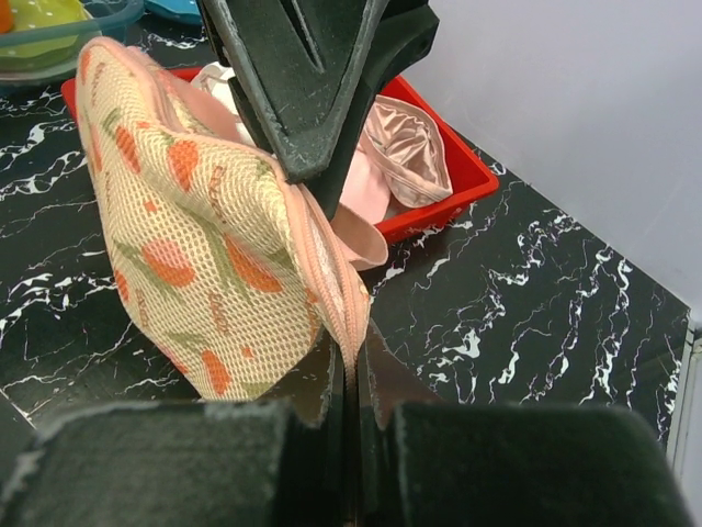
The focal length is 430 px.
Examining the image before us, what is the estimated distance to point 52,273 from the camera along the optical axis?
0.401 meters

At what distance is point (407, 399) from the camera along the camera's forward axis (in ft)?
0.260

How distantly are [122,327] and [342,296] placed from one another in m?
0.355

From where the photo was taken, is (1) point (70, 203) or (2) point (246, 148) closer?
(2) point (246, 148)

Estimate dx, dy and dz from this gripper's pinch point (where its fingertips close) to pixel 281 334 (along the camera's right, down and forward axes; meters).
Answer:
(-0.026, 0.005, 0.013)

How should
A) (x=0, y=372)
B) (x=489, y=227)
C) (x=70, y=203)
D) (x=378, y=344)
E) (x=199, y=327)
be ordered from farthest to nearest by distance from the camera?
1. (x=489, y=227)
2. (x=70, y=203)
3. (x=0, y=372)
4. (x=199, y=327)
5. (x=378, y=344)

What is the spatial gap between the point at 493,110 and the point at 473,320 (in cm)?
37.5

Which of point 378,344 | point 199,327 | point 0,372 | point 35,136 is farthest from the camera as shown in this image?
point 35,136

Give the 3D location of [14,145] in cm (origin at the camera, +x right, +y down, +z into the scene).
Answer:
(-37.1, -13.4, 46.3)

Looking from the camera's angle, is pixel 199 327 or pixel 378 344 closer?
pixel 378 344

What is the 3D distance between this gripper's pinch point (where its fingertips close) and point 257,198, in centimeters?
5.3

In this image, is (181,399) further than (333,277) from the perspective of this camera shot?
Yes

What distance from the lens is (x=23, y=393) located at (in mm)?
342

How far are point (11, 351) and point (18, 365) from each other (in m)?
0.014

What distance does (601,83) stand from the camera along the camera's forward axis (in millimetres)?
590

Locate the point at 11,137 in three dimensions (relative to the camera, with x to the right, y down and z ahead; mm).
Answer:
(-378, -143, 467)

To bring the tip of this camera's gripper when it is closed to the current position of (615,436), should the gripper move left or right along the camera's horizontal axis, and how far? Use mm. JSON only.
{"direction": "right", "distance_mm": 22}

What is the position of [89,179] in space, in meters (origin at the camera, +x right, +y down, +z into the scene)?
(-0.293, -0.098, 0.469)

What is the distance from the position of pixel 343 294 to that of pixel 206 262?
0.082 meters

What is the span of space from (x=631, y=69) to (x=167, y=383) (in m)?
0.671

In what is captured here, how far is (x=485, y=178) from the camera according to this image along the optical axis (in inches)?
22.26

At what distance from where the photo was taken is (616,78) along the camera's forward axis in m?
0.576

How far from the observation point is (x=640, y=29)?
0.535 metres

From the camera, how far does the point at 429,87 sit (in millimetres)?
742

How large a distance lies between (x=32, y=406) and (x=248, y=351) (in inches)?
10.90

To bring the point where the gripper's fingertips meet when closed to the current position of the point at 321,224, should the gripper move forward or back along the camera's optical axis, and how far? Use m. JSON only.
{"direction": "back", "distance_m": 0.025}

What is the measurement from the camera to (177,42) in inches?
25.53
